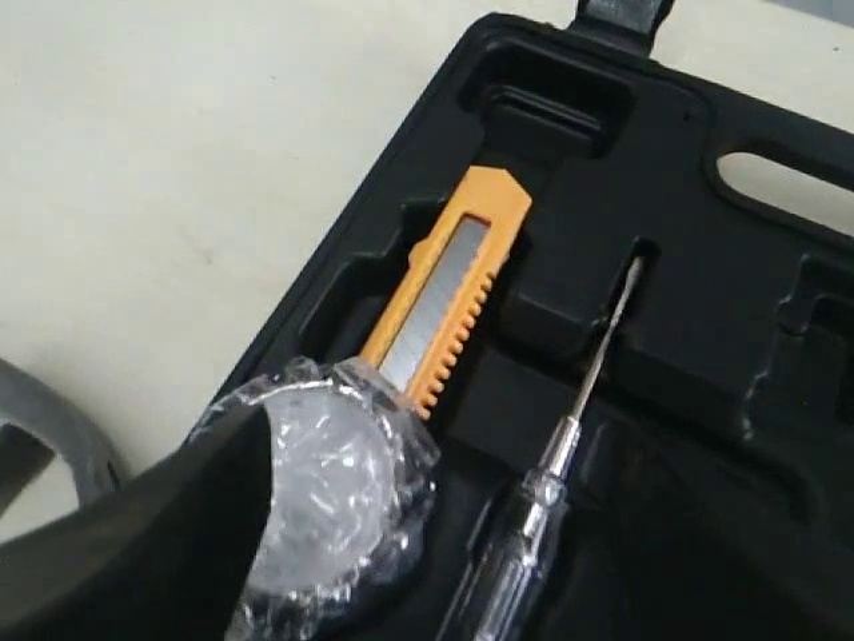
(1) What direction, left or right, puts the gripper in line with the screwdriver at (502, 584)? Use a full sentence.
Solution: The lateral correction needed for the screwdriver at (502, 584) is to the right.
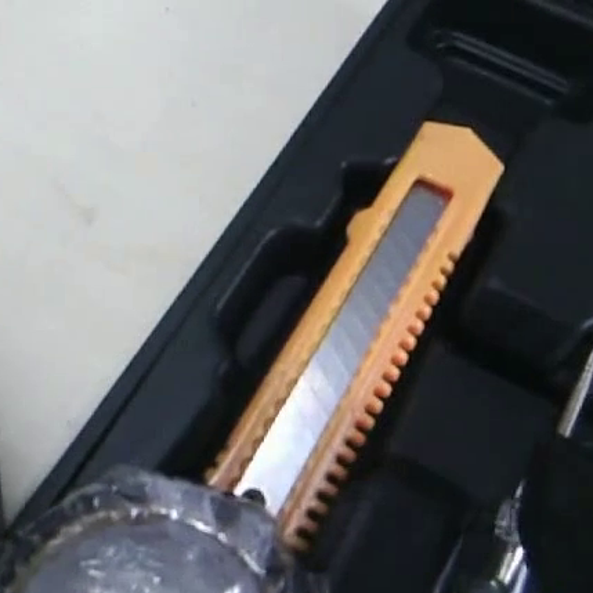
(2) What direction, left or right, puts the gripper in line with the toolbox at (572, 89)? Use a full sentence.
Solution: The lateral correction needed for the toolbox at (572, 89) is to the right.
